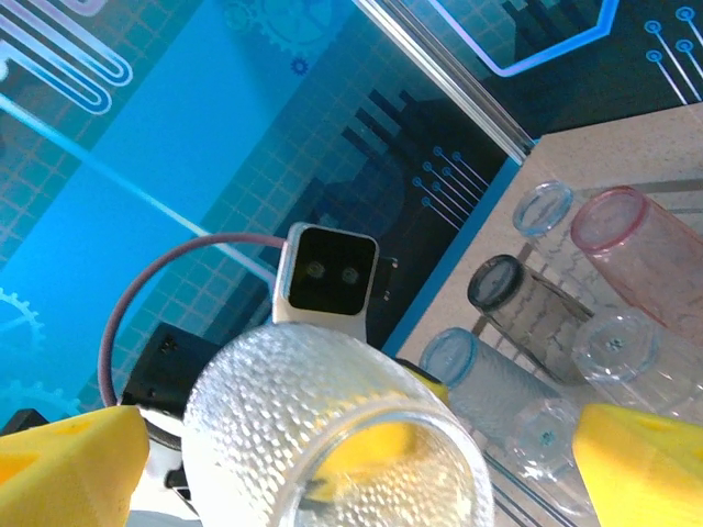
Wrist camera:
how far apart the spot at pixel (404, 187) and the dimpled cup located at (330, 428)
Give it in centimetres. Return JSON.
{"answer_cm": 76.8}

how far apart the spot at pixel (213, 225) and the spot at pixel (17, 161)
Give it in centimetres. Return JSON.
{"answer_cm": 28.8}

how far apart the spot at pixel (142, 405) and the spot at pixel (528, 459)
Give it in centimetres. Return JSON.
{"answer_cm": 27.6}

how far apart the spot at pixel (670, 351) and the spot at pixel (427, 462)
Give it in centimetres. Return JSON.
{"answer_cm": 29.1}

